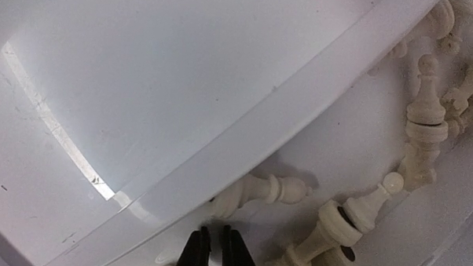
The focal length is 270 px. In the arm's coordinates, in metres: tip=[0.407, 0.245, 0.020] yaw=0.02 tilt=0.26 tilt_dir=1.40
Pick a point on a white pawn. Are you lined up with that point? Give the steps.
White pawn: at (361, 209)
Where the gripper would land: (215, 241)
Error right in the image ≈ 0.053 m
Error up in the image ≈ 0.014 m
Image right, in the arm's axes = (cos(yaw), sin(yaw)) = (cos(0.02), sin(0.02)) = (1.000, 0.020)
Image up, in the arm's axes = (-sin(yaw), cos(yaw)) = (-0.020, 1.000)
Move = error right · image right + error up · image up = 0.053 · (1.000, 0.020) + 0.014 · (-0.020, 1.000) = (0.053, 0.015) m
Goal = tip + move = (0.407, 0.245) + (0.053, 0.015) = (0.460, 0.260) m
Length of the move = √(0.053² + 0.015²) = 0.055 m
Lined up (within 0.02 m)? 0.055 ≥ 0.02, so no
